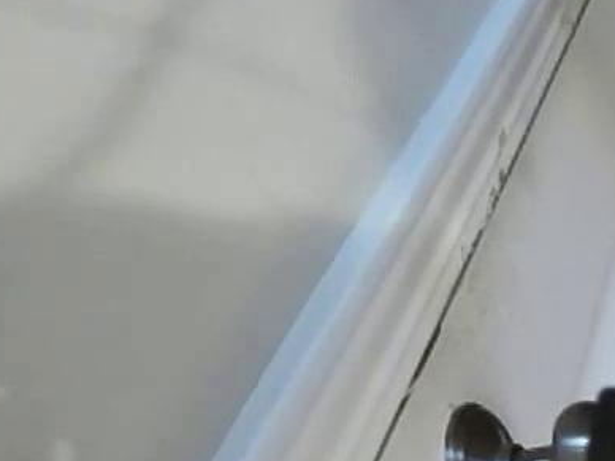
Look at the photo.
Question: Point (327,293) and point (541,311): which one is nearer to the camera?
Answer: point (327,293)

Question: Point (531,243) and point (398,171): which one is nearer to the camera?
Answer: point (398,171)

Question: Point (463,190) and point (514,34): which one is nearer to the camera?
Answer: point (463,190)

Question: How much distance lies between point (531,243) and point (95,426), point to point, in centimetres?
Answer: 39.8 centimetres

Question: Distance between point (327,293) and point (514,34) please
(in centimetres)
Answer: 28.9 centimetres

